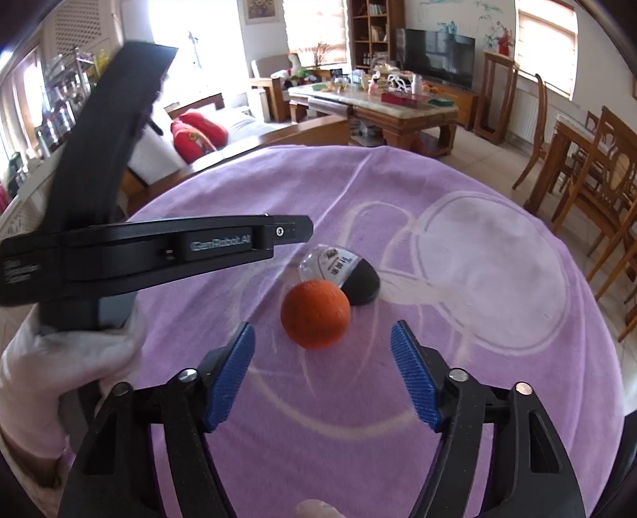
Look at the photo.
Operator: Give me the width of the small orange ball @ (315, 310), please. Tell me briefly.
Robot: roughly 1.5 inches
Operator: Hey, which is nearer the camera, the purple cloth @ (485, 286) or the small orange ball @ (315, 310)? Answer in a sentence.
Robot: The small orange ball is closer to the camera.
